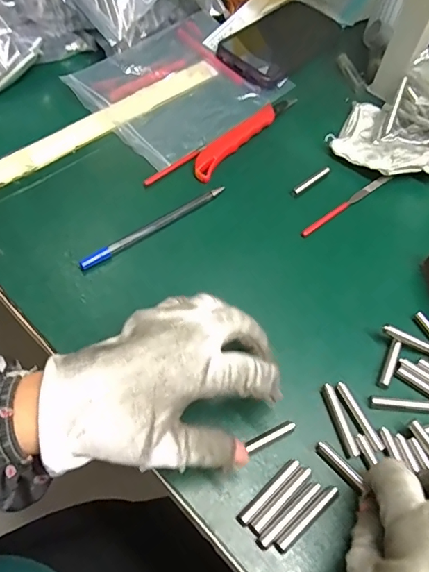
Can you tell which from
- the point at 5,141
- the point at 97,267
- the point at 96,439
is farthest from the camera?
the point at 5,141

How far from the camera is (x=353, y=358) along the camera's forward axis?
1.085 feet

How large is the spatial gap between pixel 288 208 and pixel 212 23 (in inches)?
11.71

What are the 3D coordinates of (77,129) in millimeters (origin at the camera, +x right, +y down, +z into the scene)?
(-132, -151, 440)

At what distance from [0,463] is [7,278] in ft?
0.51

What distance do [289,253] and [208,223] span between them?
7.2 cm

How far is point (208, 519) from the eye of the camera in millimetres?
261

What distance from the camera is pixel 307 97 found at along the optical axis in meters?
0.51

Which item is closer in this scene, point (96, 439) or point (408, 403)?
point (96, 439)

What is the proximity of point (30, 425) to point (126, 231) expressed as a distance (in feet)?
0.59

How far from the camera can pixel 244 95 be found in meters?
0.48

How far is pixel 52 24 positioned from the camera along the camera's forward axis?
0.49 meters

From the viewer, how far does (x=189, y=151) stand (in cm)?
43.2

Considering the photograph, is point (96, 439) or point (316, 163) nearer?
point (96, 439)

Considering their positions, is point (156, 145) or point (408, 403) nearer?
point (408, 403)

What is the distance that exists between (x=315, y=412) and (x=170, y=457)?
0.11 m

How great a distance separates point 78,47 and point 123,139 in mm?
166

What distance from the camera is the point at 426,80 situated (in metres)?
0.46

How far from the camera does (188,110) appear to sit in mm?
469

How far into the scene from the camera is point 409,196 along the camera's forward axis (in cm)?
43.7

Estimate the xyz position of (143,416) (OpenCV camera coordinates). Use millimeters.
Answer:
(-36, 66, 231)

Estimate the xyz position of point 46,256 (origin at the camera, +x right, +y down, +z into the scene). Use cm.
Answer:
(-13.0, -2.3, 35.1)

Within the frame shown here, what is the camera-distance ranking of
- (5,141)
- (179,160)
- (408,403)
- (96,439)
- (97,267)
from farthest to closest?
1. (5,141)
2. (179,160)
3. (97,267)
4. (408,403)
5. (96,439)
